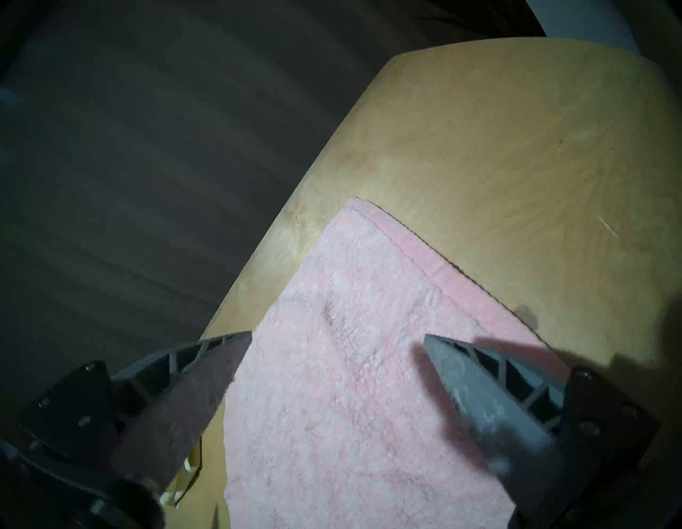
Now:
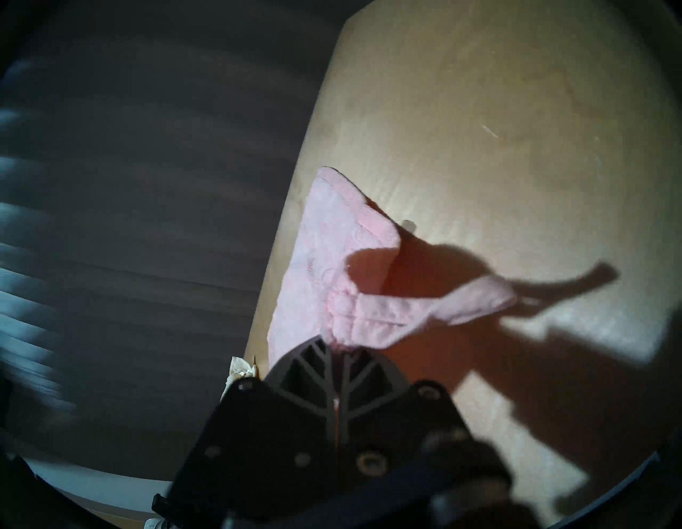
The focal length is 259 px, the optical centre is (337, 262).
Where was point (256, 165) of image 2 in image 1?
[244, 169]
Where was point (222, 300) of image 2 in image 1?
[165, 299]
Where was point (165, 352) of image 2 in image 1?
[89, 340]
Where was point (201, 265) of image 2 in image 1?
[152, 256]
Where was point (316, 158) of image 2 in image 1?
[335, 183]
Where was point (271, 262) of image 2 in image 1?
[244, 277]
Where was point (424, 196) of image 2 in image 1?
[520, 270]
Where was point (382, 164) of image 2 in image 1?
[450, 217]
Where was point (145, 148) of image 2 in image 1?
[133, 116]
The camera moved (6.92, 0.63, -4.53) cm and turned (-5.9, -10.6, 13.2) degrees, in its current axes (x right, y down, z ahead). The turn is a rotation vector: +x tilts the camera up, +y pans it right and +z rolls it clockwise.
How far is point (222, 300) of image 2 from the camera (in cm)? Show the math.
In image 1: (165, 299)
Lens distortion: too large to triangulate
Estimated depth ≈ 134.2 cm
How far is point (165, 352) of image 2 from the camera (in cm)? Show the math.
In image 1: (89, 340)
Lens distortion: too large to triangulate
Estimated depth ≈ 144.6 cm
